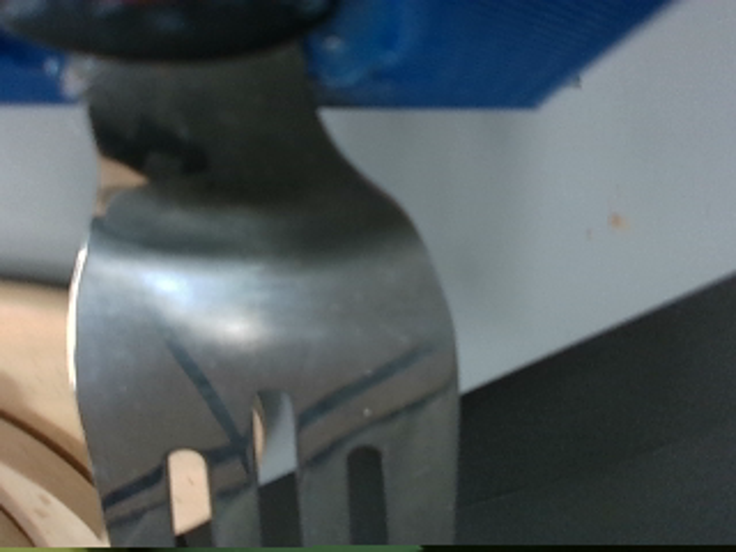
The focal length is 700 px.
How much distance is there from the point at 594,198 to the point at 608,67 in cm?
3.7

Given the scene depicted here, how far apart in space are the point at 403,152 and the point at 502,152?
26 mm

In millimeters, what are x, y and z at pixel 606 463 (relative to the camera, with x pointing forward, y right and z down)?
(359, 115, 97)

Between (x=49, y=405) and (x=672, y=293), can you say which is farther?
(x=672, y=293)

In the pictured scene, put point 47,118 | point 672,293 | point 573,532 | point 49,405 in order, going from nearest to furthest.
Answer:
point 47,118 < point 49,405 < point 672,293 < point 573,532

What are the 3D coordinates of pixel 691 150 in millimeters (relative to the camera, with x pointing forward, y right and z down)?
(187, 83, -32)

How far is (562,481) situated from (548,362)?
7.5 cm

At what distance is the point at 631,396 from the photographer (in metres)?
0.380

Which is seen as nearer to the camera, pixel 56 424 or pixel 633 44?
pixel 633 44

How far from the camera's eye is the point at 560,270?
0.682 ft

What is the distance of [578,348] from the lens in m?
0.413

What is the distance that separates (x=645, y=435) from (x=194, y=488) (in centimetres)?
24.0

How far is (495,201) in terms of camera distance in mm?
190

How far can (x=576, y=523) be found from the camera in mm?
343

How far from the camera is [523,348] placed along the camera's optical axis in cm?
22.8

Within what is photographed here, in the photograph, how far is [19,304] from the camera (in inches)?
6.79

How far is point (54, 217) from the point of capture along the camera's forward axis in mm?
178

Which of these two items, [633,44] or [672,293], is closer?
[633,44]

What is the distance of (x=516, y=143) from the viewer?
0.590ft

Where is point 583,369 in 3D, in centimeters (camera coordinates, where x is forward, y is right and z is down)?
(40.4, 11.7, 5.5)

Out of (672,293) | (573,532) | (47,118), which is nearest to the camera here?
(47,118)

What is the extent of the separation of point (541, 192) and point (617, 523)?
0.213m
